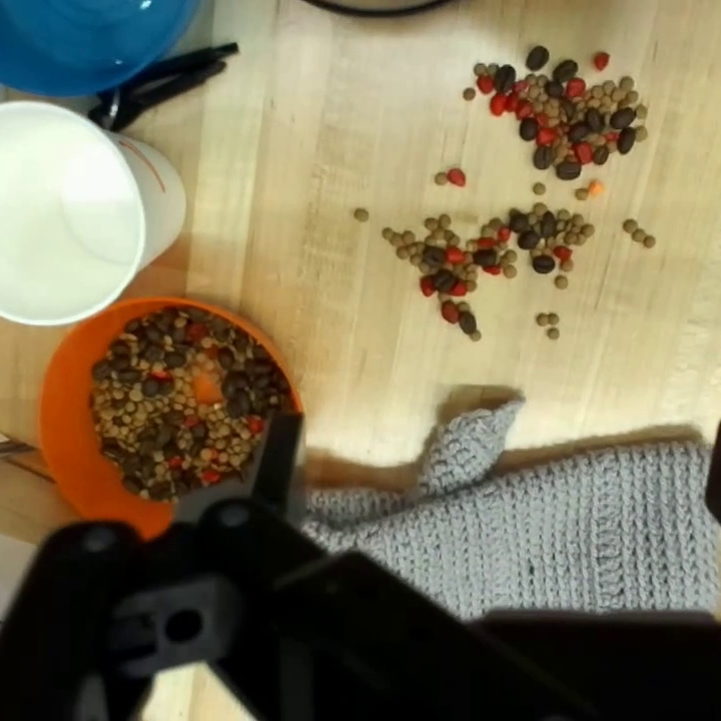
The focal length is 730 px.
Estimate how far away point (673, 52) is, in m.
0.315
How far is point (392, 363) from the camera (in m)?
0.358
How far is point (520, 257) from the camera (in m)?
0.342
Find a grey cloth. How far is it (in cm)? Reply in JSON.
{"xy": [581, 534], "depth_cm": 37.0}
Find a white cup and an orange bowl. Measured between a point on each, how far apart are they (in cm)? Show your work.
White cup: pixel (56, 203), depth ~ 33.2 cm
Orange bowl: pixel (87, 474), depth ~ 34.9 cm
Difference in the image plane ~ 12.5 cm
Depth difference = 34.9 - 33.2 = 1.7 cm
Distance = sqrt(difference in the image plane**2 + depth difference**2) = sqrt(12.5**2 + 1.7**2) = 12.6 cm
